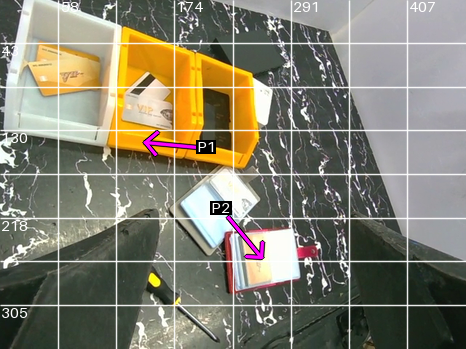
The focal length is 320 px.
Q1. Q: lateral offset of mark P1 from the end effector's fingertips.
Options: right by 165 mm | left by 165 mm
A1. left by 165 mm

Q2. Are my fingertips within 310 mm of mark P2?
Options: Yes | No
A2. No

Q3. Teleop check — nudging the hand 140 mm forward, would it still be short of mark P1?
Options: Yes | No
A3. Yes

